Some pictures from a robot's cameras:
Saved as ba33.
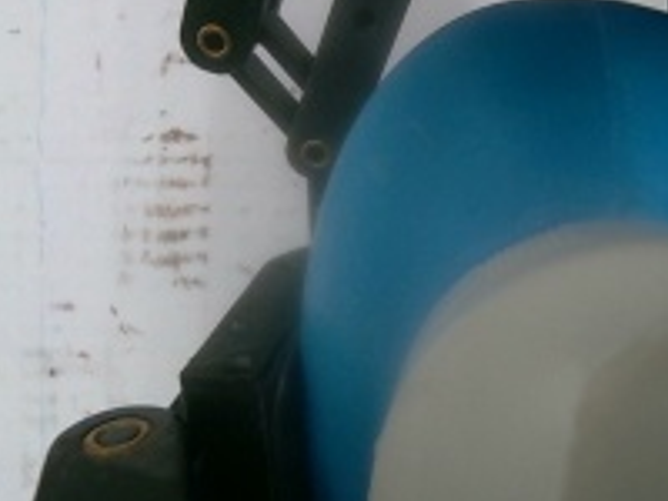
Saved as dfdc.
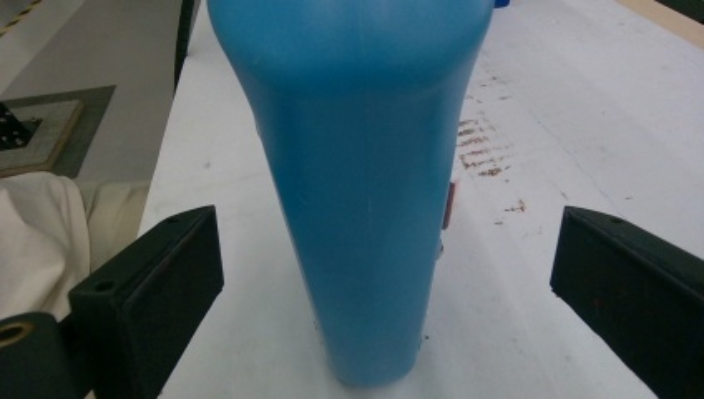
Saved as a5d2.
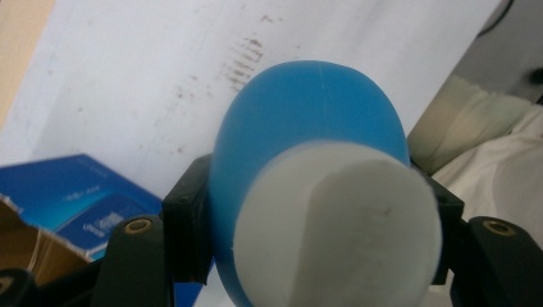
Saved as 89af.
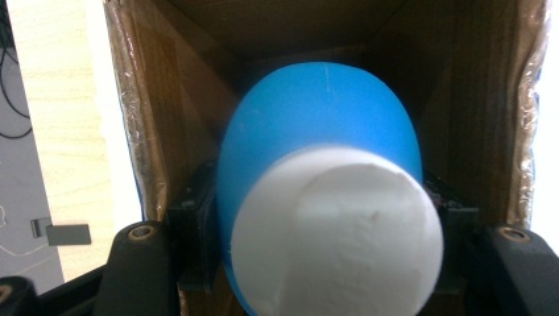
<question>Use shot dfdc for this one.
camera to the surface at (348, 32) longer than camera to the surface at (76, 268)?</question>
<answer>No</answer>
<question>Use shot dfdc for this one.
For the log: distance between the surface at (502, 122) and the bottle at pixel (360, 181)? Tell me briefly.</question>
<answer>About 0.257 m.</answer>
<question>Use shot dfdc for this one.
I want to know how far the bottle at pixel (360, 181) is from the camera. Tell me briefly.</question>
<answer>0.069 m.</answer>
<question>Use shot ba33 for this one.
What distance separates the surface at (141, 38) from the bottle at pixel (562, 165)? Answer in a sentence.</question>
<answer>My estimate is 0.314 m.</answer>
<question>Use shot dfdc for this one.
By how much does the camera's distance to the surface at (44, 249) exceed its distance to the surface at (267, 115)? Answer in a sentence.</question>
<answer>That's about 0.249 m.</answer>
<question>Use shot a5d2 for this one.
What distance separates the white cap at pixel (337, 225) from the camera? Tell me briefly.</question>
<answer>0.053 m or so.</answer>
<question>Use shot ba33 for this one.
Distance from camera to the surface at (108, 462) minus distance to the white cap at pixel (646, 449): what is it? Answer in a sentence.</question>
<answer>Depth difference is 0.025 m.</answer>
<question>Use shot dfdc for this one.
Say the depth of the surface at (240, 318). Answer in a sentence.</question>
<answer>Its depth is about 0.192 m.</answer>
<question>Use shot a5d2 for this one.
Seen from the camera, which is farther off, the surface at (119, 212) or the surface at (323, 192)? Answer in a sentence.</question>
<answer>The surface at (119, 212) is more distant.</answer>
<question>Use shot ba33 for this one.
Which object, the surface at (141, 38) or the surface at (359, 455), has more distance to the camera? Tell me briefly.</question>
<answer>The surface at (141, 38), I'd say.</answer>
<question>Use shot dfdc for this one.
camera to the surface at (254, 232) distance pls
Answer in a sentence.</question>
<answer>The surface at (254, 232) sits about 0.230 m away.</answer>
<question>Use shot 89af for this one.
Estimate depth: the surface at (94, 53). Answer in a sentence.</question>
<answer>It's 0.243 m away.</answer>
